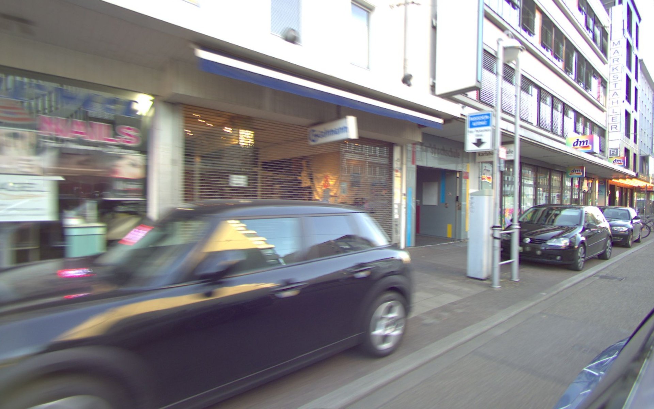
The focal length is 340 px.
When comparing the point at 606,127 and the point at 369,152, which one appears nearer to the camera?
the point at 369,152

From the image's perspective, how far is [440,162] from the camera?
1096 cm

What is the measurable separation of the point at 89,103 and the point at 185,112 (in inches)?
52.9

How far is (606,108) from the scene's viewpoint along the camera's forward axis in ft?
85.3

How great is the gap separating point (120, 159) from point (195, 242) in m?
3.00

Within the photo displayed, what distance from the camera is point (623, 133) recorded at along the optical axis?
26275 mm

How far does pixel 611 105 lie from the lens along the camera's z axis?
1057 inches

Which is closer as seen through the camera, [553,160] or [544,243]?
[544,243]

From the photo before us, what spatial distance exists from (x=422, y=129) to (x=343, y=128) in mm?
3653

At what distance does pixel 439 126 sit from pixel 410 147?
1.01m

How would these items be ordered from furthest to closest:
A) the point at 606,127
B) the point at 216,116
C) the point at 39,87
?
the point at 606,127 → the point at 216,116 → the point at 39,87

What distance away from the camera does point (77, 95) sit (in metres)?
4.90

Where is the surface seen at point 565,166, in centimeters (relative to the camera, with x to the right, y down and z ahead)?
(1356, -181, 1886)

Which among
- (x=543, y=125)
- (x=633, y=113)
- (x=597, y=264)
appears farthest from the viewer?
(x=633, y=113)

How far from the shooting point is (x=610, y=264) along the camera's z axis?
837 centimetres

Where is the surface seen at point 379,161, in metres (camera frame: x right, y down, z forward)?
(1.69, -1.12, 9.99)

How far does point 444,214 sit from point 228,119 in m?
8.71

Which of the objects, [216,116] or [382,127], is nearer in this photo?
[216,116]

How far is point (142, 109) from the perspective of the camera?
546 centimetres

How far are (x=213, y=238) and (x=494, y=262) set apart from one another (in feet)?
22.6

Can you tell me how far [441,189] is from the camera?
41.3ft

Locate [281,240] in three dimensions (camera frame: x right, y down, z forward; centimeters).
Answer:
(-48, 46, 400)

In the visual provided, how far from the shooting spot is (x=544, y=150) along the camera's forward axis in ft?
46.6
